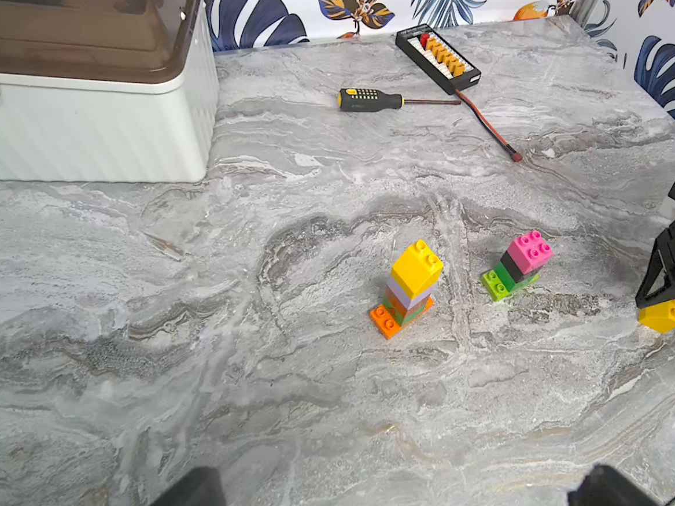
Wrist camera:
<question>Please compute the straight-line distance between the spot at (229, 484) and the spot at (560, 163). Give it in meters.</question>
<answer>0.546 meters</answer>
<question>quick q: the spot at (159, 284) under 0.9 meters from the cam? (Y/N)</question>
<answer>Y</answer>
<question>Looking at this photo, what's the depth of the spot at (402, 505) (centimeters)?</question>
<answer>31.3 centimeters</answer>
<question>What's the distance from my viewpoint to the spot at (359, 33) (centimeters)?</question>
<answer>69.9 centimeters</answer>
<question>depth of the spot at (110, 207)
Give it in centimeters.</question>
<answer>46.5 centimeters</answer>
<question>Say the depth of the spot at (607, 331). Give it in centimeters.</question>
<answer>39.0 centimeters</answer>
